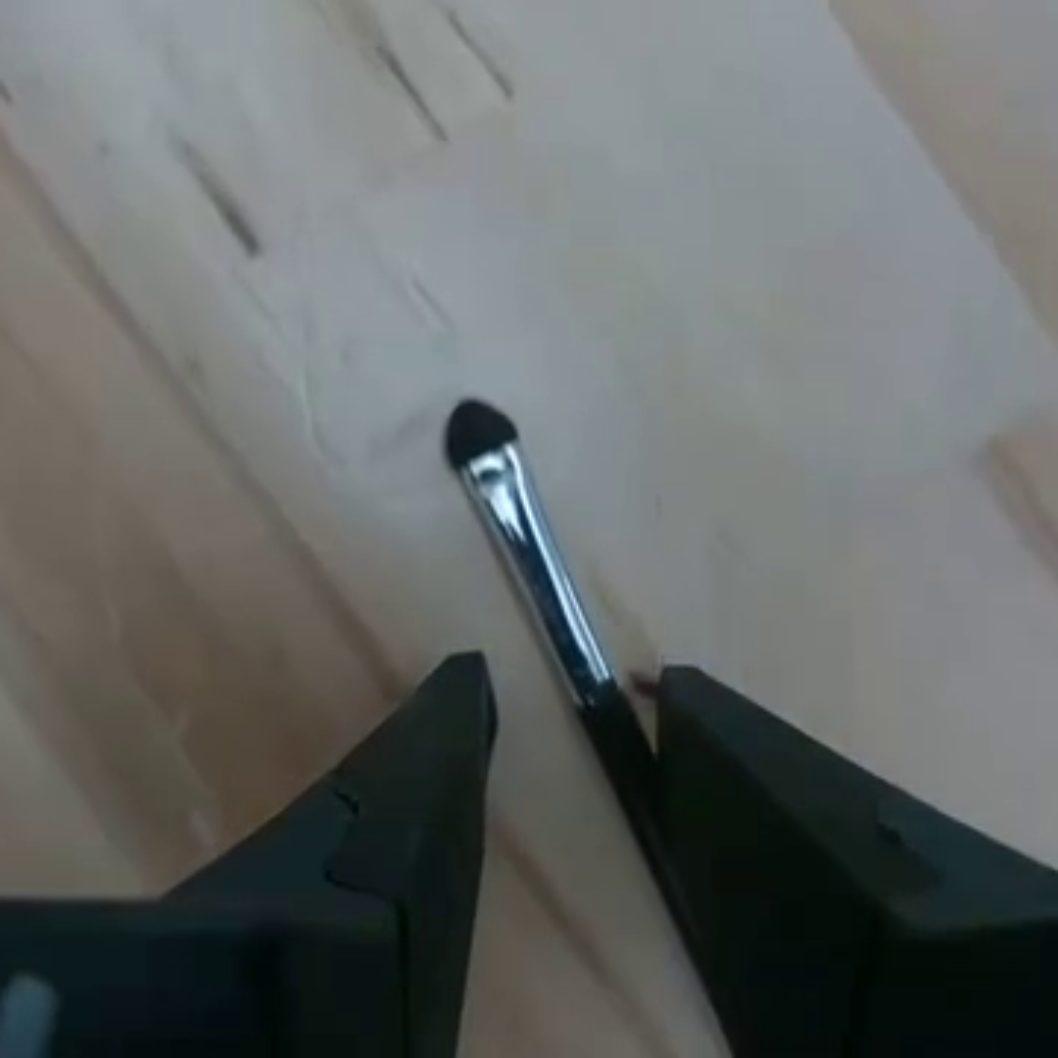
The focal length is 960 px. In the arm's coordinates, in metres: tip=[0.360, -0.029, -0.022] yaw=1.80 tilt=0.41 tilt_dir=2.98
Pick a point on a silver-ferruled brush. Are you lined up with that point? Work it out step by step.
Silver-ferruled brush: at (521, 530)
Spot straight below the gripper: (572, 699)
Error right in the image ≈ -0.007 m
Error up in the image ≈ 0.019 m
Image right, in the arm's axes = (cos(yaw), sin(yaw)) = (cos(1.80), sin(1.80)) = (-0.227, 0.974)
Image up, in the arm's axes = (-sin(yaw), cos(yaw)) = (-0.974, -0.227)
Move = error right × image right + error up × image up = -0.007 × (-0.227, 0.974) + 0.019 × (-0.974, -0.227) = (-0.017, -0.011) m
New position = tip + move = (0.360, -0.029) + (-0.017, -0.011) = (0.343, -0.040) m
Length of the move = √((-0.017)² + (-0.011)²) = 0.02025 m
Lined up (within 0.02 m)? 0.02025 ≥ 0.02, so no
